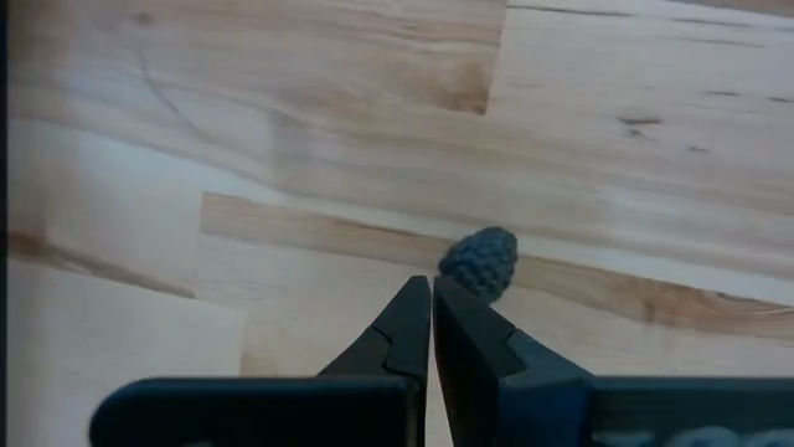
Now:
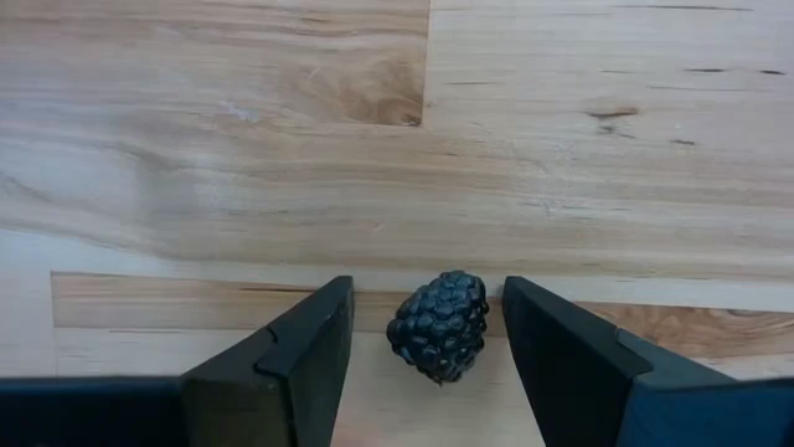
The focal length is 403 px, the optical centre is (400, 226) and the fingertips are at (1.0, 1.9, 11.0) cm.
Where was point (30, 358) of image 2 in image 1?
[182, 252]
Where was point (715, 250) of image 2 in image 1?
[713, 241]
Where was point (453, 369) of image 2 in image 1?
[484, 293]
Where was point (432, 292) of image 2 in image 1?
[475, 242]
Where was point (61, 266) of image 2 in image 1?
[210, 188]
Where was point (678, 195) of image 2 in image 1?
[687, 192]
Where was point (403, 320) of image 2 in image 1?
[452, 257]
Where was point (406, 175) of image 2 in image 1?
[469, 151]
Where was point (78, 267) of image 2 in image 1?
[223, 191]
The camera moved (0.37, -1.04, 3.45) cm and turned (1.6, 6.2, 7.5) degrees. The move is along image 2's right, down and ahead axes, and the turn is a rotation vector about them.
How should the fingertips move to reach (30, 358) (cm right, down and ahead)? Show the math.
Same point in image 1: (182, 252)
Lens distortion: small
Corrected for the turn = (182, 252) rotated by (-1.6, -6.2, -7.5) degrees = (128, 299)
Disparity in x = 128 − 30 = 98 px
Pixels from centre = 128 − 400 = -272 px
Depth = (focal length × move right − pixels from centre × move ahead) / disparity = (403 × 0.37 − (-272) × 3.45) / 98 = (149.11 − (-938.4)) / 98 = 1087.51 / 98 = 11.1 cm
Right of the camera = (x − centre x) × depth / focal length = (30 − 400) × 11.1 / 403 = -10.2 cm
Down from the camera = (y − centre y) × depth / focal length = (358 − 226) × 11.1 / 403 = 3.6 cm
From the fingertips = (right, down, depth) − fingertips = (-10.2, 3.6, 11.1) − (1.0, 1.9, 11.0) = (-11.2, 1.7, 0.1) cm
Between the fingers? no
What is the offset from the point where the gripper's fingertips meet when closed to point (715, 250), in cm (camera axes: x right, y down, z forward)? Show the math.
Same point in image 1: (713, 241)
Lens distortion: small
Corrected for the turn = (713, 241) rotated by (-1.6, -6.2, -7.5) degrees = (648, 215)
Disparity in x = 648 − 715 = -67 px
Pixels from centre = 648 − 400 = 248 px
Depth = (focal length × move right − pixels from centre × move ahead) / disparity = (403 × 0.37 − 248 × 3.45) / (-67) = (149.11 − 855.6) / (-67) = -706.49 / (-67) = 10.5 cm
Right of the camera = (x − centre x) × depth / focal length = (715 − 400) × 10.5 / 403 = 8.2 cm
Down from the camera = (y − centre y) × depth / focal length = (250 − 226) × 10.5 / 403 = 0.6 cm
From the fingertips = (right, down, depth) − fingertips = (8.2, 0.6, 10.5) − (1.0, 1.9, 11.0) = (7.2, -1.3, -0.5) cm
Between the fingers? no
